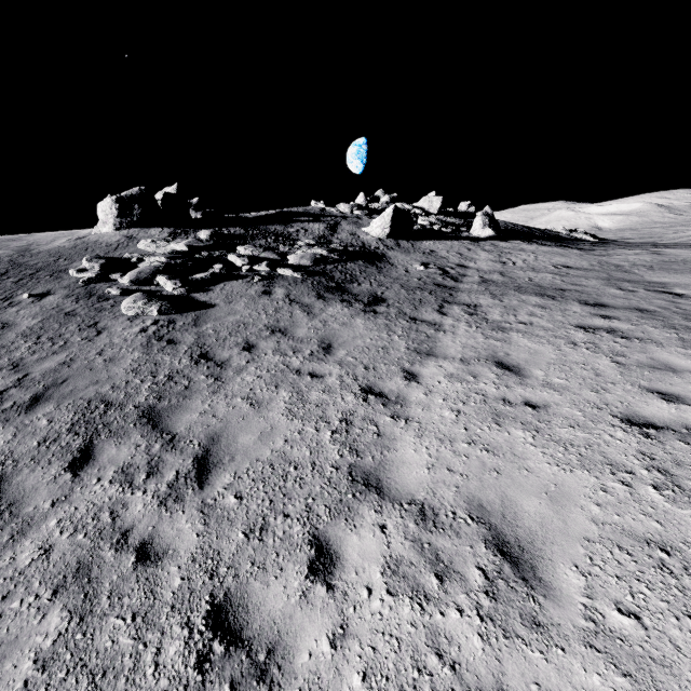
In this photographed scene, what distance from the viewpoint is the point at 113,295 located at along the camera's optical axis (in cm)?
1175

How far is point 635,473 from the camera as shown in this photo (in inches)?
165

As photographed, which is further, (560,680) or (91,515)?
(91,515)

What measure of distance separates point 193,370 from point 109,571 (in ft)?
14.5

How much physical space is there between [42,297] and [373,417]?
39.7 ft

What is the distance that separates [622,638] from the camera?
2738 millimetres

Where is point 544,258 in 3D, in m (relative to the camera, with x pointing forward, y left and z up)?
(17.56, -10.13, 4.42)

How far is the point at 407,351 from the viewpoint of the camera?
823cm

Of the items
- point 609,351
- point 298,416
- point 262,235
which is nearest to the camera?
point 298,416

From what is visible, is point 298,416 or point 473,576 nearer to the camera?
point 473,576

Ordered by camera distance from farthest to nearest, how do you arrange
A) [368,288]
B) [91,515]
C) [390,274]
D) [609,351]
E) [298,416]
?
[390,274] > [368,288] > [609,351] > [298,416] > [91,515]

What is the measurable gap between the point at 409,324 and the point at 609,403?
16.8 feet

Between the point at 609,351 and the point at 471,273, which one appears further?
the point at 471,273

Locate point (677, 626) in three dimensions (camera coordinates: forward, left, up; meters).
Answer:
(2.75, -2.64, -2.24)

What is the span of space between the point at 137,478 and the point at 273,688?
132 inches

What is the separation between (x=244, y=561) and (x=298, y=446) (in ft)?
6.02

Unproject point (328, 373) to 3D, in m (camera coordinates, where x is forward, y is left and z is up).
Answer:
(7.41, 0.36, -0.59)

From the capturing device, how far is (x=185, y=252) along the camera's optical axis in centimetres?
1603

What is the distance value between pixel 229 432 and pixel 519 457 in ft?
14.6

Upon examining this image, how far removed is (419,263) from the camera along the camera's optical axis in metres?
16.9

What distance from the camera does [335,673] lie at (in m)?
2.82

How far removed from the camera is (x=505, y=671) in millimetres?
2670

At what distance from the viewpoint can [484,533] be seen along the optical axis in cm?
372
